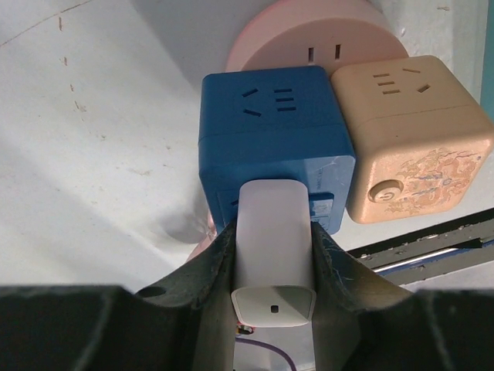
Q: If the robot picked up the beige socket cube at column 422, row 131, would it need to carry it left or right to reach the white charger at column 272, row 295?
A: left
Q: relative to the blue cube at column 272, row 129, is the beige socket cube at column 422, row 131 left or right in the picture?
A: right
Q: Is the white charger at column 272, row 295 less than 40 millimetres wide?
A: yes
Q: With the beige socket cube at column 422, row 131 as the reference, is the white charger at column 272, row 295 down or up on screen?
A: down
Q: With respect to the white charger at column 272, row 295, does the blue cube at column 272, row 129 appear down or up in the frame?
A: up
